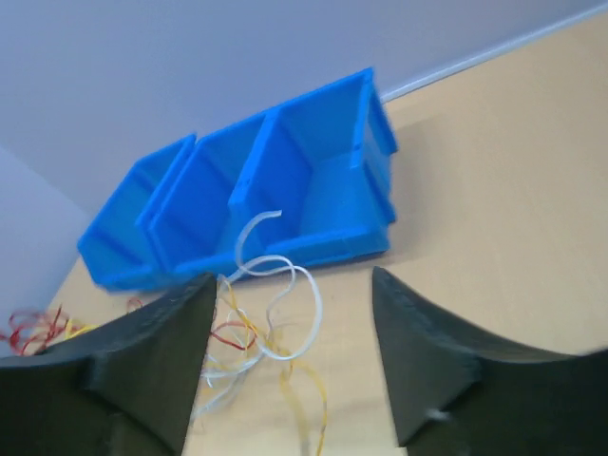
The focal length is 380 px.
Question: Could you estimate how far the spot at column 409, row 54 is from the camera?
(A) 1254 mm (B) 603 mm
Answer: B

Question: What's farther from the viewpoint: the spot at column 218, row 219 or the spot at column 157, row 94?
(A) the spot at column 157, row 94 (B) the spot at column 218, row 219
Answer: A

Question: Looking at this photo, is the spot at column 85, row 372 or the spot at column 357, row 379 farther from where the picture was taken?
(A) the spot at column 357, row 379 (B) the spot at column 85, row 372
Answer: A

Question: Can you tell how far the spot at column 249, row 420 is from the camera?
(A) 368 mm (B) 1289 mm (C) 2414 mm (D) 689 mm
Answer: A

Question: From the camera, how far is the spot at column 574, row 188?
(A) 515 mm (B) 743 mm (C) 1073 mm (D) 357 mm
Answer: D

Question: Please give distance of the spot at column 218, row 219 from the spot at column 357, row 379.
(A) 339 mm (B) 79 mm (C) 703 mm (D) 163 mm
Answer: A

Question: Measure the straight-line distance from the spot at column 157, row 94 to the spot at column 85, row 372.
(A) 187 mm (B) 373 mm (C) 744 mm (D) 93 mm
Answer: C

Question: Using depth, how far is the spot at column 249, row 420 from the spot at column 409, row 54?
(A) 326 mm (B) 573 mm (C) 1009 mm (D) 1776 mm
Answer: B

